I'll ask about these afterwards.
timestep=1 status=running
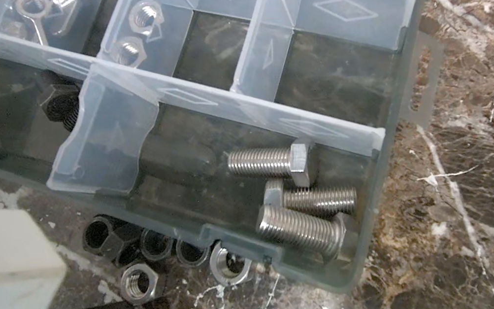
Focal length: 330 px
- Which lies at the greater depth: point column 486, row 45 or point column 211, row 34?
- Point column 211, row 34 is further.
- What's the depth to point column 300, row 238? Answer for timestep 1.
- Around 6.2 inches.
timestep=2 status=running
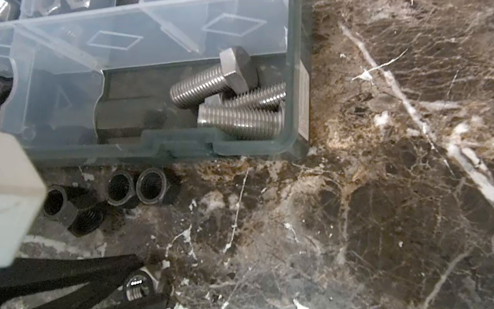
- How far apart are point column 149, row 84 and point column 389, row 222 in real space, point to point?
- Around 6.9 inches.
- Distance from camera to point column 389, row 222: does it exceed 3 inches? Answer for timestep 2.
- yep
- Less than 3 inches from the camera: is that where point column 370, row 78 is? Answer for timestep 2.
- nope
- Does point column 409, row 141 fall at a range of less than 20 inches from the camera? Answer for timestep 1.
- yep
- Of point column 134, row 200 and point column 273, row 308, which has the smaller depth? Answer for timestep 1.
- Point column 273, row 308 is the nearer one.
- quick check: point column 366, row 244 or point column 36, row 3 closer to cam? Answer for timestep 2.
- The closer one is point column 366, row 244.
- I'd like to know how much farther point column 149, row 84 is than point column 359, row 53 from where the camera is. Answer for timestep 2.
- By about 2.3 inches.
